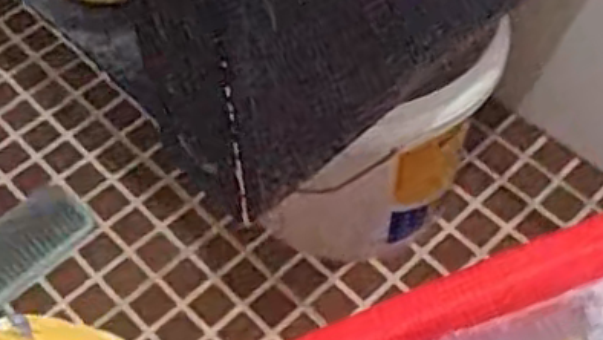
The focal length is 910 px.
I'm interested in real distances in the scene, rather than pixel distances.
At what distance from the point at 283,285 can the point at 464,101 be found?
0.954 ft

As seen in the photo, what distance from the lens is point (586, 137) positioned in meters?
1.016

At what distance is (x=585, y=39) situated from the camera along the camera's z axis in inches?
37.46

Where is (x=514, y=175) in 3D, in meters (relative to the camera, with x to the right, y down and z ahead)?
(0.232, 0.006, 1.005)

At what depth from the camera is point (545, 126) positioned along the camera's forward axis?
1.020 meters

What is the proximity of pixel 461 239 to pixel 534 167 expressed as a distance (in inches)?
4.72

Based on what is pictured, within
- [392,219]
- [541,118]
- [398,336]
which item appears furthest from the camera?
[541,118]

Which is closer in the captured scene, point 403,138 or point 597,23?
point 403,138

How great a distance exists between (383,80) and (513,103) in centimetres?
43.7

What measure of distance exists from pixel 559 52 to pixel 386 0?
44.4 cm

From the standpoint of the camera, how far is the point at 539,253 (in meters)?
0.702

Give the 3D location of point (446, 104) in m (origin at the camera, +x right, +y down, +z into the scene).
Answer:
(0.117, -0.053, 0.745)

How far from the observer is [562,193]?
0.997 meters

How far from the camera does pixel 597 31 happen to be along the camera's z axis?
945mm

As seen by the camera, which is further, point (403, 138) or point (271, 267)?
point (271, 267)

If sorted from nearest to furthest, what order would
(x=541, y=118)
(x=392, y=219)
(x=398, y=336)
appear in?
(x=398, y=336)
(x=392, y=219)
(x=541, y=118)

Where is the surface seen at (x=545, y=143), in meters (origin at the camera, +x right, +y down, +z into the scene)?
(0.269, -0.030, 1.021)

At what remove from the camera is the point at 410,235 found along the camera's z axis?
37.05 inches

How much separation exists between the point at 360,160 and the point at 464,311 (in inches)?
5.74

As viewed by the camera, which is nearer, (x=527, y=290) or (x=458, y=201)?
(x=527, y=290)

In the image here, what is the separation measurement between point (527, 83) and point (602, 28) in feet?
0.320

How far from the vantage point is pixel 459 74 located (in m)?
0.734

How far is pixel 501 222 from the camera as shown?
993mm
